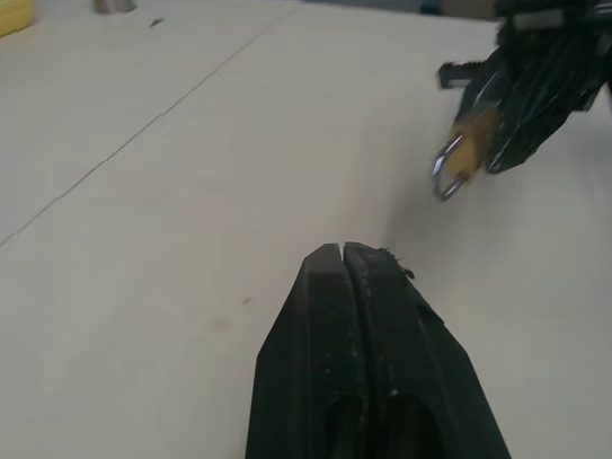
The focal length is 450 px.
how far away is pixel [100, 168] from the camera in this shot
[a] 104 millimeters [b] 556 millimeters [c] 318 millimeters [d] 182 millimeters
c
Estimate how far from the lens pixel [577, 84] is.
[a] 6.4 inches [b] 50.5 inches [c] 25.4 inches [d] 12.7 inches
a
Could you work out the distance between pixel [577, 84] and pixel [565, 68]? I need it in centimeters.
0.9 centimeters
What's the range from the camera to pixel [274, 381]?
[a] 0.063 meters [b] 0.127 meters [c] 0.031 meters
a
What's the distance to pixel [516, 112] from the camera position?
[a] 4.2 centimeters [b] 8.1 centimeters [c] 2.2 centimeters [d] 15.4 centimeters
d
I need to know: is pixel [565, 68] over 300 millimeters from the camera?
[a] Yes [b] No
b
